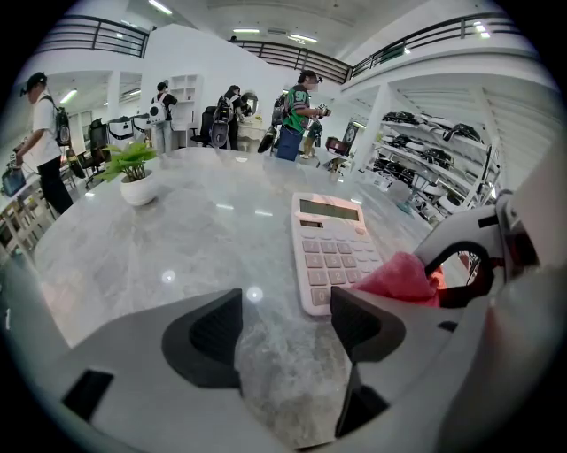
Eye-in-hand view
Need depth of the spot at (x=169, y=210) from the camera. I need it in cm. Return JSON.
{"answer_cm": 16}
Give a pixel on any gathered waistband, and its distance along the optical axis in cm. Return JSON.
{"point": null, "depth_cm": null}
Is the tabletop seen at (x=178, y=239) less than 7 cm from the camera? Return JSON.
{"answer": false}
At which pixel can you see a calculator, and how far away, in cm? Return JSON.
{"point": [332, 249], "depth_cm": 14}
